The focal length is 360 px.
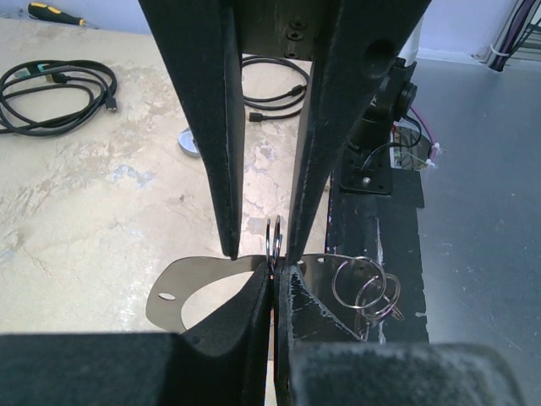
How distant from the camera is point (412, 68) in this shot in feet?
1.32

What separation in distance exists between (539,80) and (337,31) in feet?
2.52

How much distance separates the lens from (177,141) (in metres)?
0.54

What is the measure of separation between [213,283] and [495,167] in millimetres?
426

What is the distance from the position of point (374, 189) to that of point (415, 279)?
131 millimetres

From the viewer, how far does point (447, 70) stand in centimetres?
65.1

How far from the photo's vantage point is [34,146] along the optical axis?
0.53 meters

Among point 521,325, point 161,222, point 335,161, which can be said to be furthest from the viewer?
point 161,222

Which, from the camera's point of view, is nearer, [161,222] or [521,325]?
[521,325]

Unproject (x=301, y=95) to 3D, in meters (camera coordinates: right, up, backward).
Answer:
(0.053, 0.181, -0.609)

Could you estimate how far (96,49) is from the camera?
688mm

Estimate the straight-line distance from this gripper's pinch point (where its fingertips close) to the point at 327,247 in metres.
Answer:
0.29

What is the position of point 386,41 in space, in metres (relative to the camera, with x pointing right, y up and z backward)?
(0.027, 0.037, -0.081)

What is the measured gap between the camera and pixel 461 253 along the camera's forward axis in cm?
41.7

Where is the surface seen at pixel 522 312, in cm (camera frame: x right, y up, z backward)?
(27.6, -12.0, -37.3)

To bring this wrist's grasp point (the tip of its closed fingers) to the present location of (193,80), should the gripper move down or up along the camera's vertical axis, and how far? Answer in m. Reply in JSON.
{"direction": "up", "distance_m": 0.055}

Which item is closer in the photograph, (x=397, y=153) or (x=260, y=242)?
(x=260, y=242)

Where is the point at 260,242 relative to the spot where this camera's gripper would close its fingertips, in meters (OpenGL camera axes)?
(-0.015, -0.022, -0.289)

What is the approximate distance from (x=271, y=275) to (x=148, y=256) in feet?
1.07

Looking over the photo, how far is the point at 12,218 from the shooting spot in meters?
0.46

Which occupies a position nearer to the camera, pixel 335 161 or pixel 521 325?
pixel 335 161

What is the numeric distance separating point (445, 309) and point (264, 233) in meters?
0.22

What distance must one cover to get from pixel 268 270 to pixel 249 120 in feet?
1.50

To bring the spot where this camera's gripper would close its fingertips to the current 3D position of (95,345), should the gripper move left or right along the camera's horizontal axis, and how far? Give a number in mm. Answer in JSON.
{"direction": "left", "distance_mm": 20}

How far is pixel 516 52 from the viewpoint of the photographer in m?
0.69

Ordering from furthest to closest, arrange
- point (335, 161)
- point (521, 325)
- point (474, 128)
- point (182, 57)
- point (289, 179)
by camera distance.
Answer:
point (474, 128), point (289, 179), point (521, 325), point (335, 161), point (182, 57)

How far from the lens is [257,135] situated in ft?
1.80
